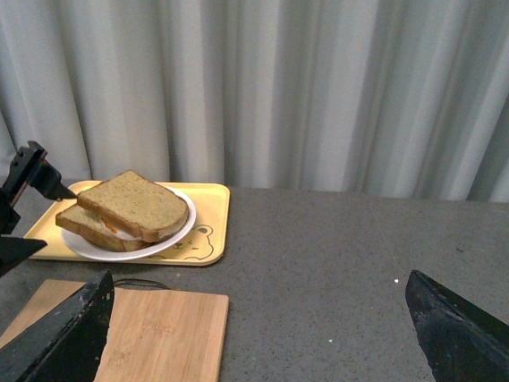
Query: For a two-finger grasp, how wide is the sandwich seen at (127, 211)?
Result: Roughly 14.6 cm.
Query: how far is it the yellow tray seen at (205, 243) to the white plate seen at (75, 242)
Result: Roughly 18.8 cm.
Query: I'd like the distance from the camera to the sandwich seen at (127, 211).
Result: Roughly 50.1 cm.
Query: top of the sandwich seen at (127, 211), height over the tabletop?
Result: Roughly 8.4 cm.
